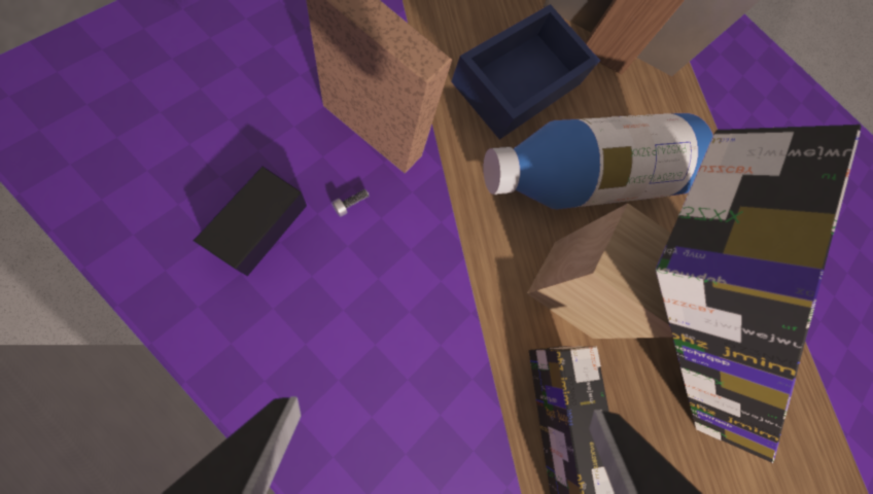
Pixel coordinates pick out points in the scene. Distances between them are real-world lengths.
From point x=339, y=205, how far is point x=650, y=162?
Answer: 205 mm
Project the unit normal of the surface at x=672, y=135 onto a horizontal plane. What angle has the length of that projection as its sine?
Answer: 2 deg
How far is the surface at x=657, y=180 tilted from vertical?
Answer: 34 deg
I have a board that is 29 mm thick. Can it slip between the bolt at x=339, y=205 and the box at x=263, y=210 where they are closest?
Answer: No
